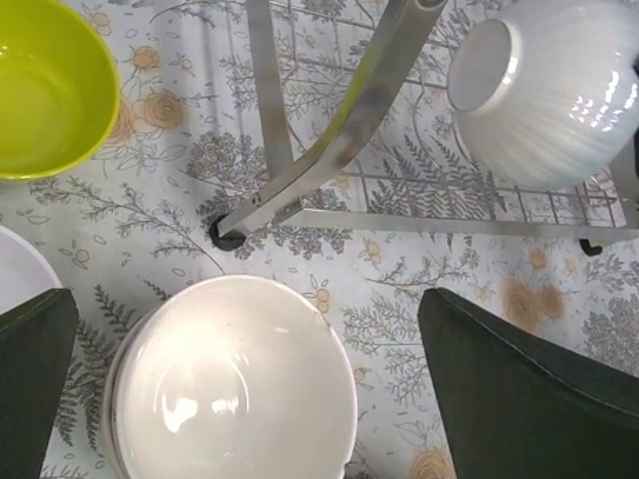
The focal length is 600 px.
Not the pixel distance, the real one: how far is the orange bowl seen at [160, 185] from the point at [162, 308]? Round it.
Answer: I don't see an orange bowl.
